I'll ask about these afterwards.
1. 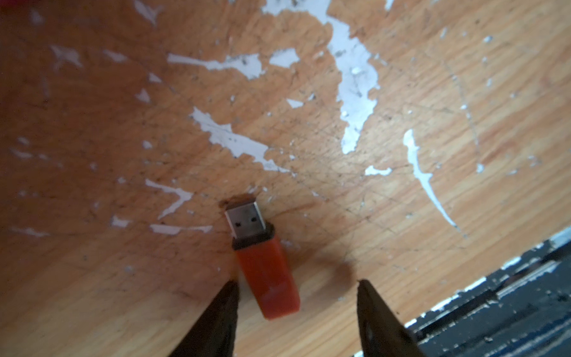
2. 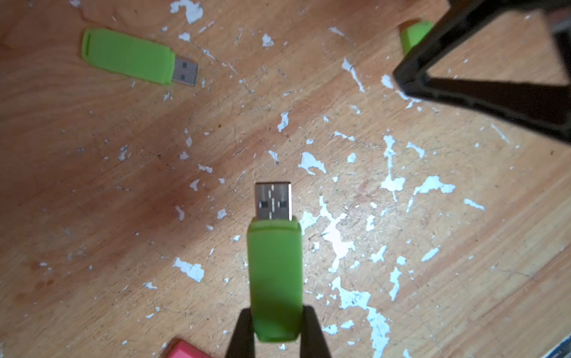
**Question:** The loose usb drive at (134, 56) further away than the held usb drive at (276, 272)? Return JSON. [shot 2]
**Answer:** {"estimate": true}

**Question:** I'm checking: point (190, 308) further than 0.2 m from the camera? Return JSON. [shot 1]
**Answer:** {"estimate": false}

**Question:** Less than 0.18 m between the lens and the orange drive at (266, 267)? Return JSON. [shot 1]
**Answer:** {"estimate": true}

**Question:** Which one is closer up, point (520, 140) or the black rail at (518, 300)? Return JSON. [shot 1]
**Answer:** {"estimate": "point (520, 140)"}

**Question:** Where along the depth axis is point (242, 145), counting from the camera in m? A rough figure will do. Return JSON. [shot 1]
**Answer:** {"estimate_m": 0.08}

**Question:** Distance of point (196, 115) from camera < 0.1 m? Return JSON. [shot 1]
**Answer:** {"estimate": true}

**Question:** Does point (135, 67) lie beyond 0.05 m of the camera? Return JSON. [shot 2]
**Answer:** {"estimate": true}

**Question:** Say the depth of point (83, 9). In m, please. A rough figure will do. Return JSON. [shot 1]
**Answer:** {"estimate_m": 0.06}

